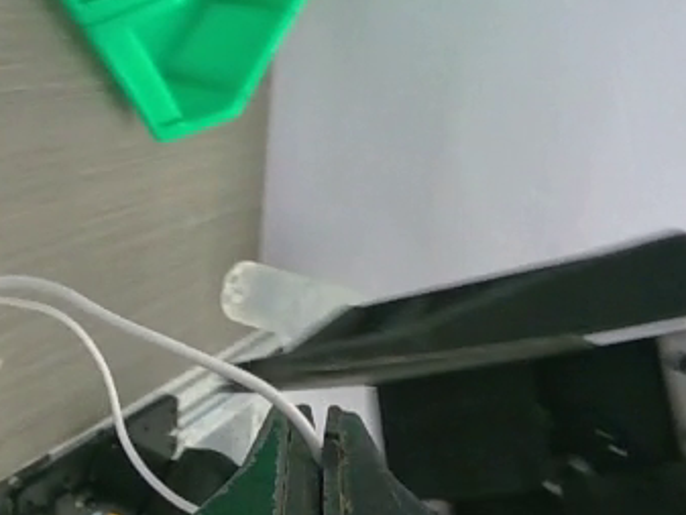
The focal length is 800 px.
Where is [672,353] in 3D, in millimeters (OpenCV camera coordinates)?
(88, 26, 212)

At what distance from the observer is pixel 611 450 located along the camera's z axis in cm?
21.7

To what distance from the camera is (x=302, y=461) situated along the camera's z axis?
10.4cm

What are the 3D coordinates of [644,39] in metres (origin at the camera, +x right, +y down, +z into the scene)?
(0.259, -0.186, 0.700)

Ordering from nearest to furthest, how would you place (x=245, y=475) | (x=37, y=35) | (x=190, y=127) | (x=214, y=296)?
(x=245, y=475) < (x=37, y=35) < (x=190, y=127) < (x=214, y=296)

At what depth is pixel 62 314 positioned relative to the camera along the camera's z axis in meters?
0.585

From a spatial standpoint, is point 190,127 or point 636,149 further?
point 636,149

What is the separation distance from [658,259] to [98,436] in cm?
57.6

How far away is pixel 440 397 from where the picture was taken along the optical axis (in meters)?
0.230

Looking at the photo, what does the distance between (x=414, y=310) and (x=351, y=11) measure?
644 mm

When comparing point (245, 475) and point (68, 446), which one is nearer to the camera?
point (245, 475)

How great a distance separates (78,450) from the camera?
2.133 ft

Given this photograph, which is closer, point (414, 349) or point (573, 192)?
point (414, 349)

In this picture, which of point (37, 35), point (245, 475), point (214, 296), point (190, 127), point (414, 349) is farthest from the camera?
point (214, 296)

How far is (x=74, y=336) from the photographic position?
2.055ft

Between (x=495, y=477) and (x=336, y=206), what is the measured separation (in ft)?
2.140

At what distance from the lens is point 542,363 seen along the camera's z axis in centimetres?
22.4

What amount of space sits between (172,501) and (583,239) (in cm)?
44.2

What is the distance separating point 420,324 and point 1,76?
16.22 inches

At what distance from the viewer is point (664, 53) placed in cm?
69.5

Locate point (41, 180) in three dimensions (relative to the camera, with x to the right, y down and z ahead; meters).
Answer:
(-0.211, -0.054, 0.561)

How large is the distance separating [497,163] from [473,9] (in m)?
0.144

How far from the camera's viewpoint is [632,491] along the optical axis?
20.7 centimetres
